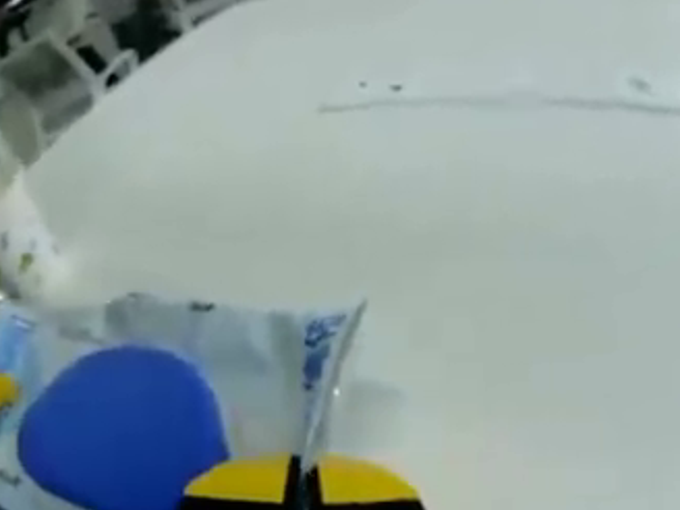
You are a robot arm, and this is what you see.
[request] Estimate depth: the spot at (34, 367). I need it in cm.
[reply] About 18.4cm.
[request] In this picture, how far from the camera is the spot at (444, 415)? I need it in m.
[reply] About 0.150m.
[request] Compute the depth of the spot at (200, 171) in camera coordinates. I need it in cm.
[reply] About 32.4cm.
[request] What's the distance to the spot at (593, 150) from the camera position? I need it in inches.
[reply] About 9.0in.
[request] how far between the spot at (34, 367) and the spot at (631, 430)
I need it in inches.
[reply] About 10.7in.
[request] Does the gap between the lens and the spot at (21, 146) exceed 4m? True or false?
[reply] False.
